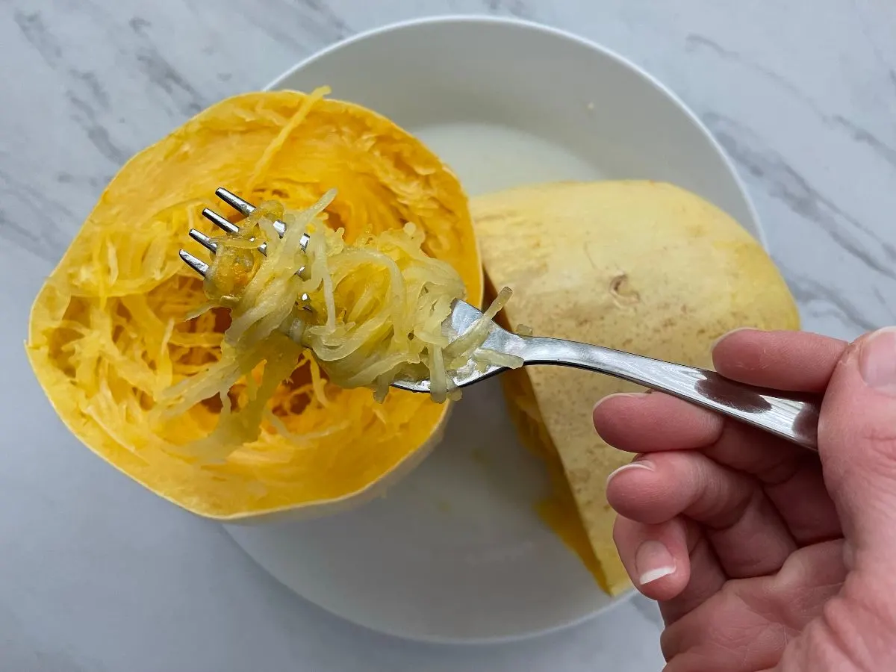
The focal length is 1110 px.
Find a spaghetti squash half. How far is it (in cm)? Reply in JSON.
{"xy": [152, 301], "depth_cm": 34.8}
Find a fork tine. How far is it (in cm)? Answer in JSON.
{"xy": [245, 207], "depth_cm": 30.5}
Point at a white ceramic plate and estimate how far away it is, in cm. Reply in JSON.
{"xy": [478, 465], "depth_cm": 41.8}
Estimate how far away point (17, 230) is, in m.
0.430
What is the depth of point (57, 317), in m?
0.330
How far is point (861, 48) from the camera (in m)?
0.441
